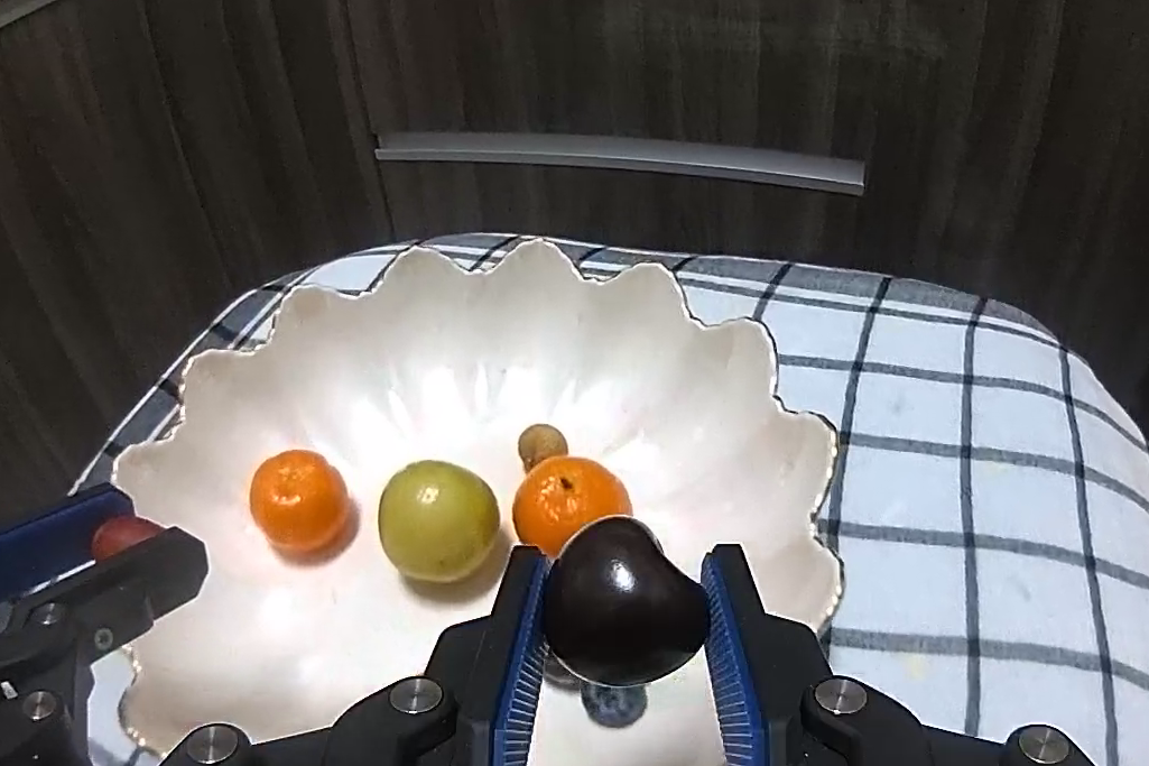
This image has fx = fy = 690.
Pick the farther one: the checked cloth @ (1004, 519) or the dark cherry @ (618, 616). the checked cloth
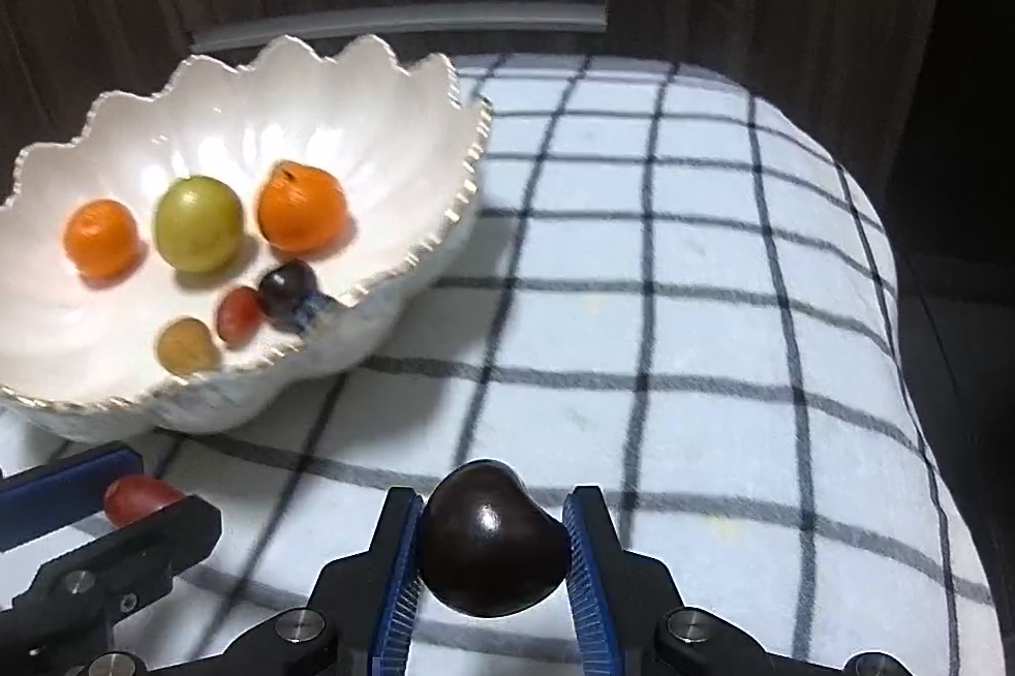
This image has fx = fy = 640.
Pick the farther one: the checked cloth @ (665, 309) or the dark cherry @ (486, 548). the checked cloth
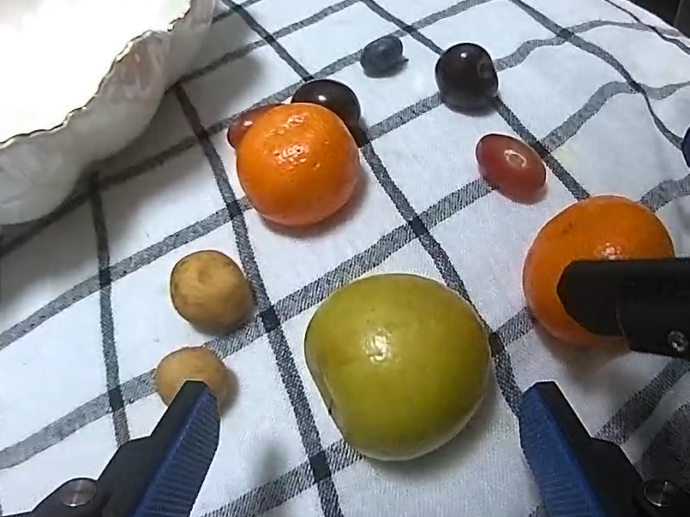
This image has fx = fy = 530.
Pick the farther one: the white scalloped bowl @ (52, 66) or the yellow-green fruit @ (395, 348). the white scalloped bowl
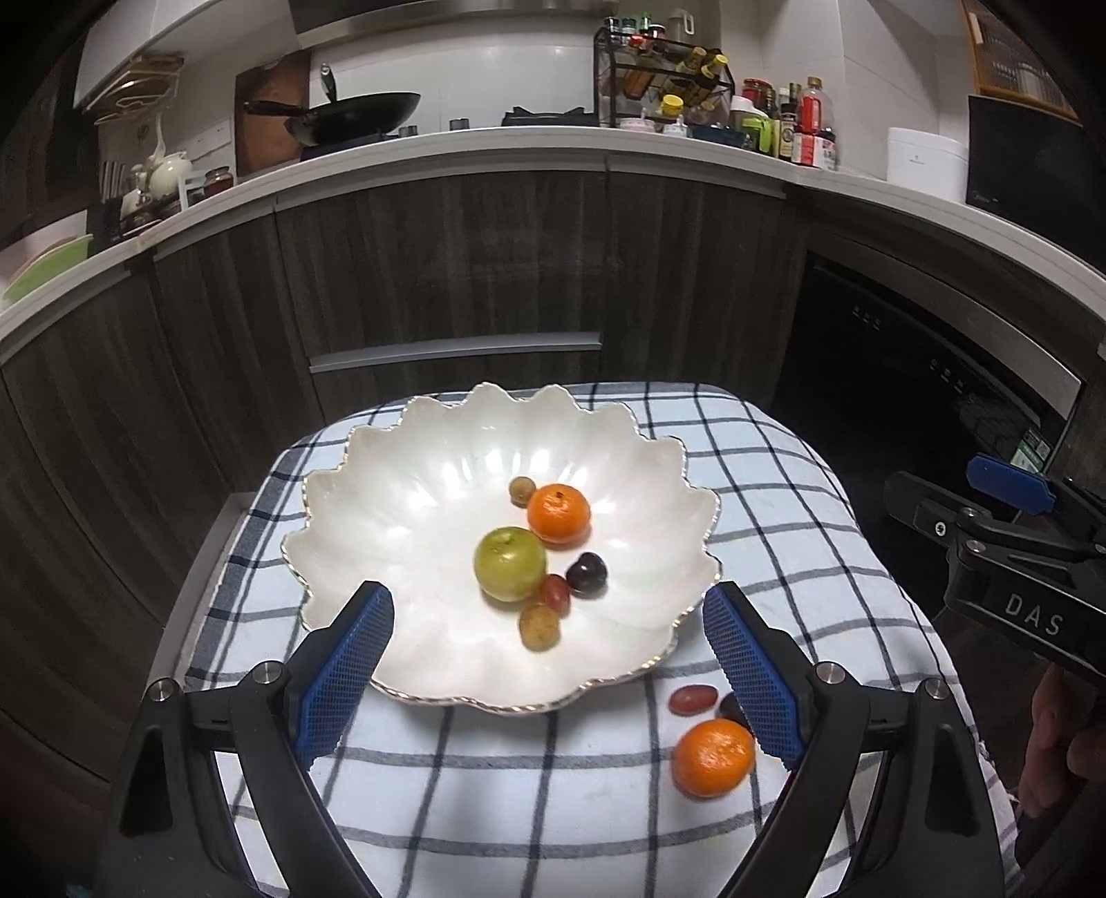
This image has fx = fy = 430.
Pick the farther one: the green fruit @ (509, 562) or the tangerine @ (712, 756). the green fruit
